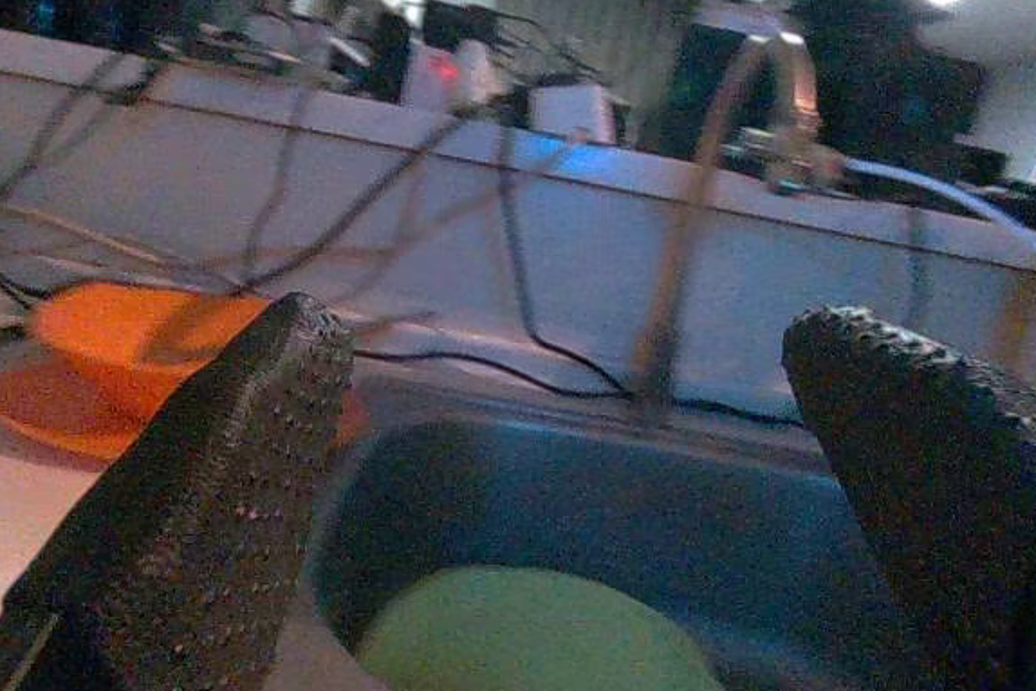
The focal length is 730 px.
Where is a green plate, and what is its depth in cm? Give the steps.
Position in the image: (544, 646)
Opposite edges: (363, 642), (695, 642)
Span in pixels = 695 - 363 = 332 px
Real span ~ 21.5 cm
Depth = focal length * real span / span in pixels = 730 * 21.5 / 332 = 47.3 cm
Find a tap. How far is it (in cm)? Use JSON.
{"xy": [795, 87], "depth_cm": 45.1}
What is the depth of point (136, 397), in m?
0.432
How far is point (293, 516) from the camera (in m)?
0.081
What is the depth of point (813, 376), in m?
0.101
